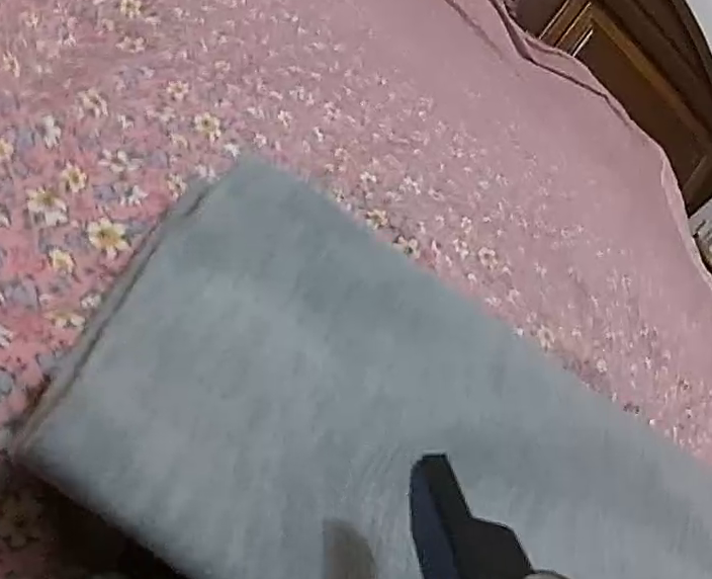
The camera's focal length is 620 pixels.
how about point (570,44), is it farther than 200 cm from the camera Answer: No.
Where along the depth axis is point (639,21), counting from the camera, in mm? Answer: Around 1666 mm.
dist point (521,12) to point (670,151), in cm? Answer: Around 66.8 cm.
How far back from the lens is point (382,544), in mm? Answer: Around 129 mm.
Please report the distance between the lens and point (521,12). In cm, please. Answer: Around 165.9 cm.
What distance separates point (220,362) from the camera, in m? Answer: Around 0.134 m.
